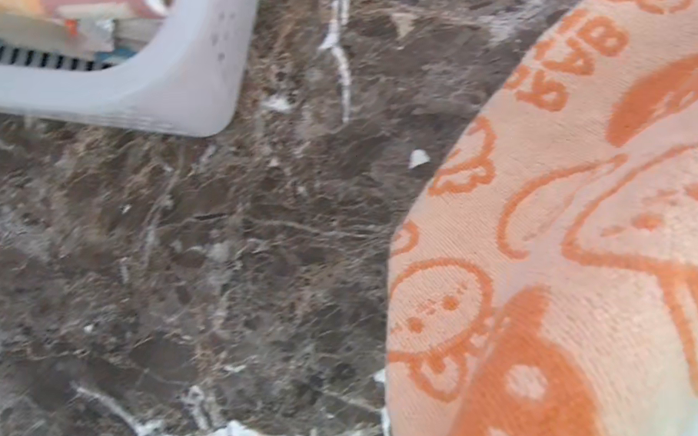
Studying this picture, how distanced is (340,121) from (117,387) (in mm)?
170

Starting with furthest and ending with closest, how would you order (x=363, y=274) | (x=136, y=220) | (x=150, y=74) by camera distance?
(x=136, y=220) > (x=363, y=274) > (x=150, y=74)

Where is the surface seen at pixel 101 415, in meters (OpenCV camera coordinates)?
(-0.122, 0.094, 0.268)

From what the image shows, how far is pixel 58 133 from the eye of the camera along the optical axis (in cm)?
32.0

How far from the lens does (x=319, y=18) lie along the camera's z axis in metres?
0.306

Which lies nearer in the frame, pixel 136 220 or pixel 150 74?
pixel 150 74

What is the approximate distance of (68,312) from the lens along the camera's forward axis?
0.944 feet

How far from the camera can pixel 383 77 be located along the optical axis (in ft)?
0.944

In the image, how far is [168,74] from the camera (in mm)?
183

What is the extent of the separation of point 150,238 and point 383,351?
0.137 meters

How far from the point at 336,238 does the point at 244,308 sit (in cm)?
5.7

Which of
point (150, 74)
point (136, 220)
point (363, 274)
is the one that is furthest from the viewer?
point (136, 220)

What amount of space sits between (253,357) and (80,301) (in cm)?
9.9

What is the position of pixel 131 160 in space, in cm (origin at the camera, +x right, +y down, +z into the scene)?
(-11.7, -2.7, 30.6)

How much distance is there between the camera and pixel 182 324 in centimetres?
27.2

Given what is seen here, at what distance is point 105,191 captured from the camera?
0.304 m

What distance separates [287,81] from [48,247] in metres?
0.153

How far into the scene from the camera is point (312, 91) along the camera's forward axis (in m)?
0.294

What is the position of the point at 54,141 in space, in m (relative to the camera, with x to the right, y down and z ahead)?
(-0.162, -0.038, 0.319)

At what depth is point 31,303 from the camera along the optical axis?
0.964 ft

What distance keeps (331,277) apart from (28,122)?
19.8 centimetres

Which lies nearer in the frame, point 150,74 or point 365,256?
point 150,74

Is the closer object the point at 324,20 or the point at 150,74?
the point at 150,74
